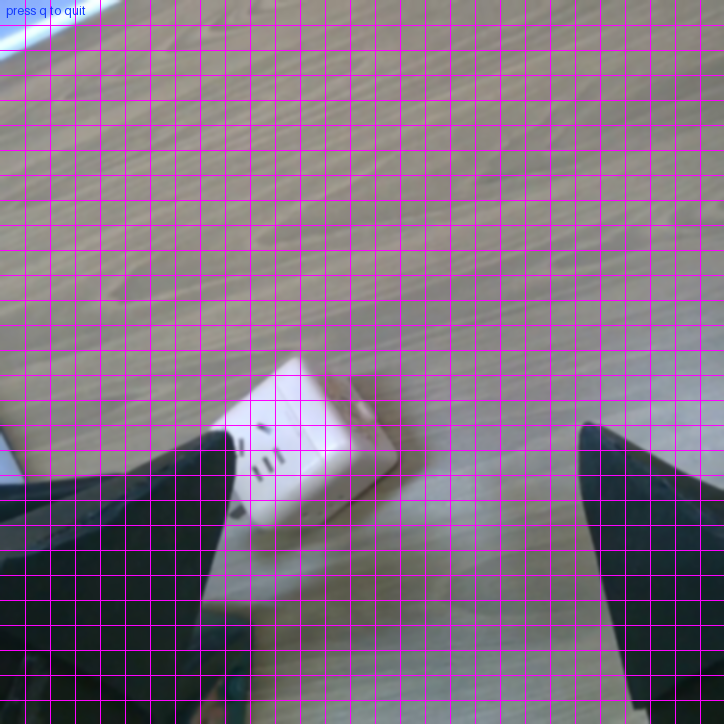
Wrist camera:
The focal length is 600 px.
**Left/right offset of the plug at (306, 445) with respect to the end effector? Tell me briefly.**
That's 44 millimetres left.

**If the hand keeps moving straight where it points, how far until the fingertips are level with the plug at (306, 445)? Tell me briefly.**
The plug at (306, 445): 53 millimetres.

